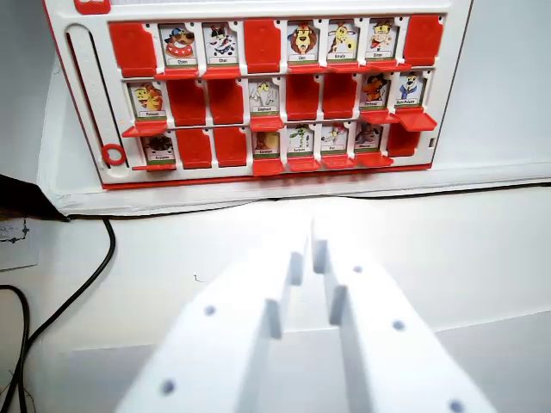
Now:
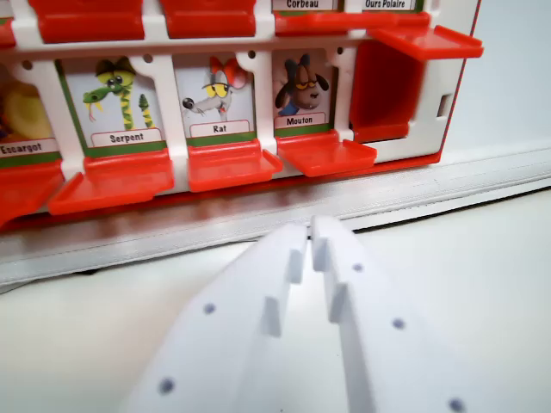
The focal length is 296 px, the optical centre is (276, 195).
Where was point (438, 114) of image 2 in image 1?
[429, 146]
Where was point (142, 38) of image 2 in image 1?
[315, 119]
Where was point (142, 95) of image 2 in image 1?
[307, 135]
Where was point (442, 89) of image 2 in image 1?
[431, 136]
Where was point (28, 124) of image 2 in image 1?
[270, 144]
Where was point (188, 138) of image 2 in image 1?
[321, 151]
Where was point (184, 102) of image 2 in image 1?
[321, 138]
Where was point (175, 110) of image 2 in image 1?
[318, 141]
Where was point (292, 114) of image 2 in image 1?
[361, 143]
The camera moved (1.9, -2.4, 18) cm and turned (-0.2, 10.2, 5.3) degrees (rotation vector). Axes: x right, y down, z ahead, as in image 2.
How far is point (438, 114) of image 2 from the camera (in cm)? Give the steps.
Match in image 1: (429, 146)
Lens distortion: small
Without the rotation = (429, 146) rotated by (0.2, -10.2, -5.3) degrees = (363, 138)
Shift in x = 363 - 438 = -75 px
Pixels from centre = 363 - 276 = 87 px
Depth = (focal length × move right - pixels from centre × move ahead) / shift = (296 × 1.9 - 87 × 18) / (-75) = (562.4 - 1566) / (-75) = -1003.6 / (-75) = 13.4 cm
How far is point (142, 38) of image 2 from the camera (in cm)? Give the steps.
Match in image 1: (315, 119)
Lens distortion: small
Without the rotation = (315, 119) rotated by (0.2, -10.2, -5.3) degrees = (255, 117)
Shift in x = 255 - 142 = 113 px
Pixels from centre = 255 - 276 = -21 px
Depth = (focal length × move right - pixels from centre × move ahead) / shift = (296 × 1.9 - (-21) × 18) / 113 = (562.4 - (-378)) / 113 = 940.4 / 113 = 8.3 cm
